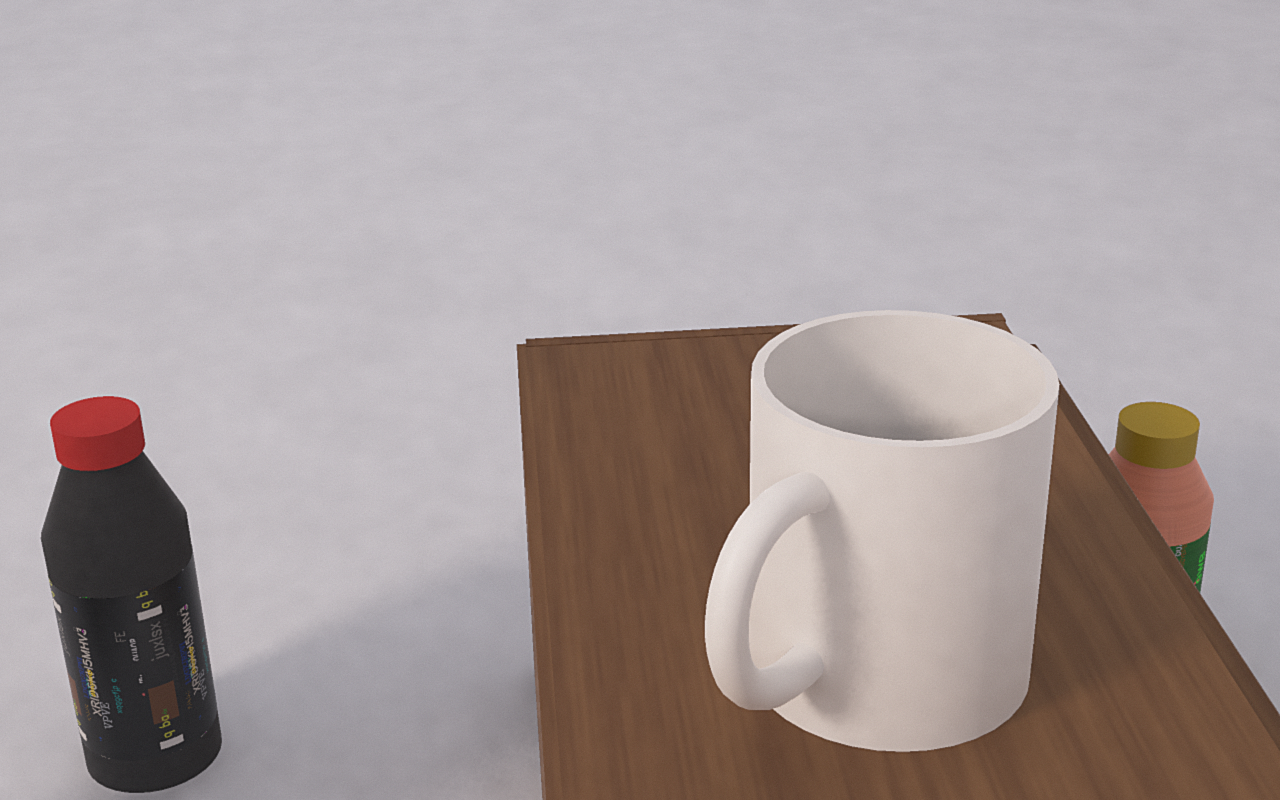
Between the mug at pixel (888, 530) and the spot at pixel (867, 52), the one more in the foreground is the mug at pixel (888, 530).
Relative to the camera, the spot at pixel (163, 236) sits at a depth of 114 cm.
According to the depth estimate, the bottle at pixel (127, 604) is 62 cm from the camera.
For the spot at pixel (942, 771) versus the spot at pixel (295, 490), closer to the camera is the spot at pixel (942, 771).
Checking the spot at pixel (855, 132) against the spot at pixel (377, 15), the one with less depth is the spot at pixel (855, 132).
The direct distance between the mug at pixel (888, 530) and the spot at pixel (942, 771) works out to 7 cm.
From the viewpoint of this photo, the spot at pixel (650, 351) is 65 cm away.
